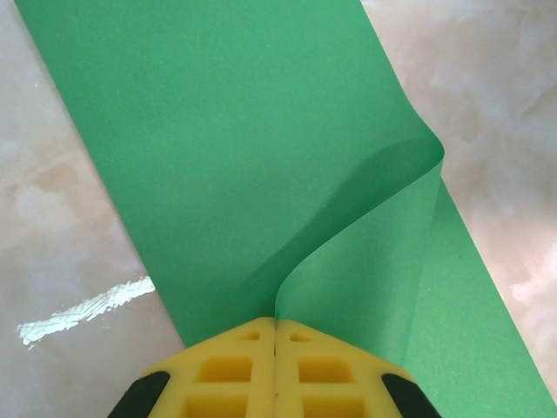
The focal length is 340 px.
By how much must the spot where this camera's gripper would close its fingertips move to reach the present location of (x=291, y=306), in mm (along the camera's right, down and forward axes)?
(4, -8, 2)

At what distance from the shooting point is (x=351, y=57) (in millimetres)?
109

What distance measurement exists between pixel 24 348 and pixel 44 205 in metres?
0.04

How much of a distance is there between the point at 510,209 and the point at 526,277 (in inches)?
0.93

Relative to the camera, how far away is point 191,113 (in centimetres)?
9.7

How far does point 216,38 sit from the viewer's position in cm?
10.1

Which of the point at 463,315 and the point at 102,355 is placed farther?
the point at 463,315

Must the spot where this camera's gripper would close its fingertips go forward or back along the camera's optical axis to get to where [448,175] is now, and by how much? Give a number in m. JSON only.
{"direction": "forward", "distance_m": 0.019}

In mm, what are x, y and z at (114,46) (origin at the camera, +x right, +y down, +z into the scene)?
(-44, -46, 95)

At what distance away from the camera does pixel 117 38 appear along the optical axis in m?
0.10

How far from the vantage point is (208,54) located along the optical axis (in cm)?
10.0

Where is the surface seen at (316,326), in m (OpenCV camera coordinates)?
(0.012, 0.033, 0.098)

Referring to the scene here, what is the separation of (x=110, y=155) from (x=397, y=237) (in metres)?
0.09

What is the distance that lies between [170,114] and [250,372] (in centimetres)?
7.0

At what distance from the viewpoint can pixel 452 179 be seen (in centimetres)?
11.3

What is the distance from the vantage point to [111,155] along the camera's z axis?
92 millimetres

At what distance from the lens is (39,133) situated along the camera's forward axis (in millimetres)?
89

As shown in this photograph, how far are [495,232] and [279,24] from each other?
0.10m

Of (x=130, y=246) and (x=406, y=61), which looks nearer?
(x=130, y=246)

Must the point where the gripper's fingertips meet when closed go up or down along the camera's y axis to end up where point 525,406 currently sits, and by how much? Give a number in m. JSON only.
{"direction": "down", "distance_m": 0.028}

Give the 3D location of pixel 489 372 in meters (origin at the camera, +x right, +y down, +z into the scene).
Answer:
(0.069, 0.051, 0.108)

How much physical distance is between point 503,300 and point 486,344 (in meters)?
0.02

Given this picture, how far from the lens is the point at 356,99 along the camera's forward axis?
108 mm

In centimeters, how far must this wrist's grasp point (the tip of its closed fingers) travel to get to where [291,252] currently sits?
2.4
